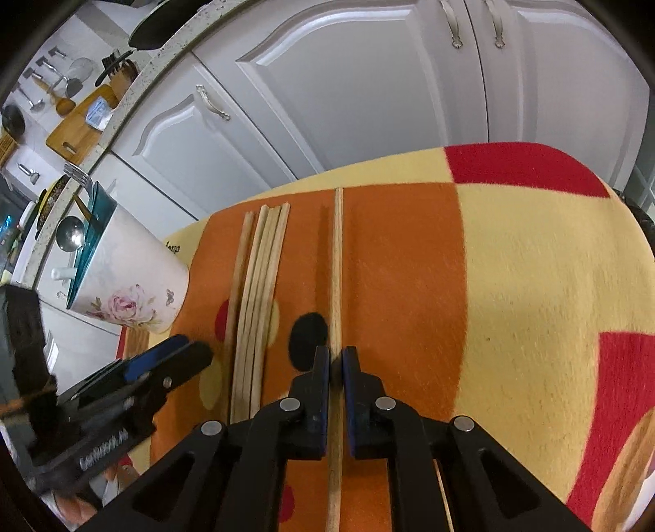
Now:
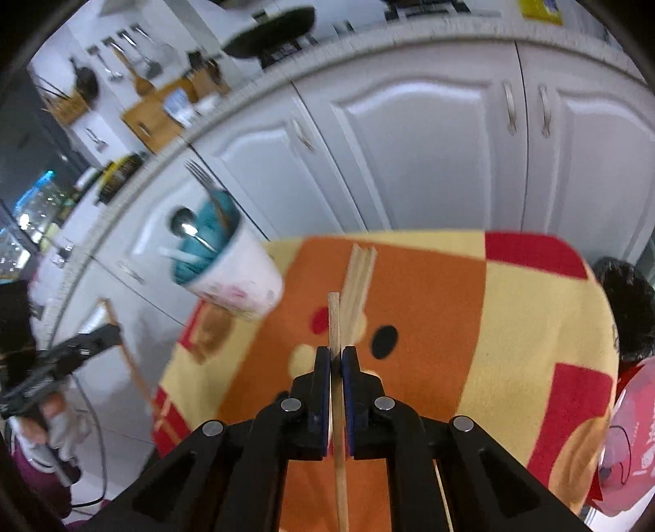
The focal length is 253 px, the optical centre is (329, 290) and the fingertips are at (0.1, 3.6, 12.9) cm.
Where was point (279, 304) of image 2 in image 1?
[184, 304]
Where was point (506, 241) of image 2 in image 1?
[476, 155]
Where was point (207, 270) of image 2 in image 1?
[80, 285]
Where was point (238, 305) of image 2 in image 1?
[131, 318]
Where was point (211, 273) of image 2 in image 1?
[84, 288]
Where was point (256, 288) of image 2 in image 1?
[145, 292]
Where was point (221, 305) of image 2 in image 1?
[120, 323]
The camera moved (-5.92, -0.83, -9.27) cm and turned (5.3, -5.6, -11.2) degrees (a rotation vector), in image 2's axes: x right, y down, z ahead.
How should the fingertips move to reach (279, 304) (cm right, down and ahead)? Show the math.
In image 1: (184, 304)
Lens distortion: too large to triangulate
Depth by eye ≈ 33.3 cm
Right of the camera = (x − centre x) × depth ÷ focal length = (279 − 329) × 33.3 ÷ 253 = -6.6 cm
Down from the camera = (y − centre y) × depth ÷ focal length = (304 − 290) × 33.3 ÷ 253 = 1.8 cm
Offset = (right, down, depth) − fingertips = (-6.6, 1.8, 33.3) − (0.1, 3.6, 12.9) = (-6.7, -1.8, 20.4) cm
Would the fingertips close on that exact spot? no
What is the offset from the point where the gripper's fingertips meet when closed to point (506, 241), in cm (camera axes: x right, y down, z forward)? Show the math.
In image 1: (476, 155)
Lens distortion: too large to triangulate
Depth by eye ≈ 23.6 cm
Right of the camera ≈ 20.4 cm
Down from the camera ≈ -5.6 cm
Offset = (right, down, depth) − fingertips = (20.4, -5.6, 23.6) − (0.1, 3.6, 12.9) = (20.3, -9.2, 10.7) cm
Would the fingertips close on that exact spot? no
